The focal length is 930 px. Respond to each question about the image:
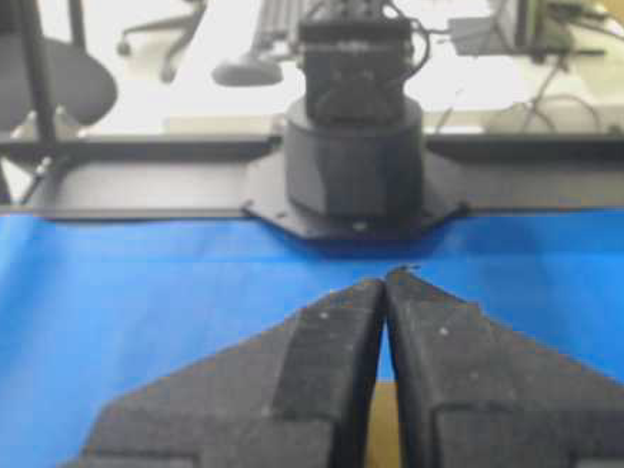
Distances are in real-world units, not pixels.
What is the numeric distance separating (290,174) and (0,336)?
28.0 cm

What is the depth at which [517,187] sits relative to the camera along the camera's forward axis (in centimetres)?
88.7

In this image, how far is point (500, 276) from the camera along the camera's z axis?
2.403 ft

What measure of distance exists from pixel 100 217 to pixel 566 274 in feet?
1.34

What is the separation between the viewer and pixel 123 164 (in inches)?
37.46

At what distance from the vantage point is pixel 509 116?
1443mm

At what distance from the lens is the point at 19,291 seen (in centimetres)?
73.4

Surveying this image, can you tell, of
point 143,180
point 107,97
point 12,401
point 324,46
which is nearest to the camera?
point 12,401

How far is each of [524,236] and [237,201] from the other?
0.27 metres

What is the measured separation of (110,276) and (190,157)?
0.24 m

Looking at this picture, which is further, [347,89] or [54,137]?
[54,137]

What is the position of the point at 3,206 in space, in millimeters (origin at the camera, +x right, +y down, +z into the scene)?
(-281, -25, 861)

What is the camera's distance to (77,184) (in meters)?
0.91

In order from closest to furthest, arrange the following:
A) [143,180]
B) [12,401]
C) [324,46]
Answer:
1. [12,401]
2. [324,46]
3. [143,180]

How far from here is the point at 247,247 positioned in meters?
0.79

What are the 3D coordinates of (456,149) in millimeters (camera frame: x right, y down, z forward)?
(148, -87, 955)

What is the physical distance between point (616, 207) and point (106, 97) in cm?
95.0

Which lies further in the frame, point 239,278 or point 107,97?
point 107,97

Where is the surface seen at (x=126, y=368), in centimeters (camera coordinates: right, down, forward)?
(-12.8, 9.3, 64.2)

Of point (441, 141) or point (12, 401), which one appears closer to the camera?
point (12, 401)

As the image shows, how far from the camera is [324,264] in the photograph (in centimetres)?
75.8

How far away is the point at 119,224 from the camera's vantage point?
0.83 metres

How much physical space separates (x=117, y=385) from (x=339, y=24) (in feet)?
1.03
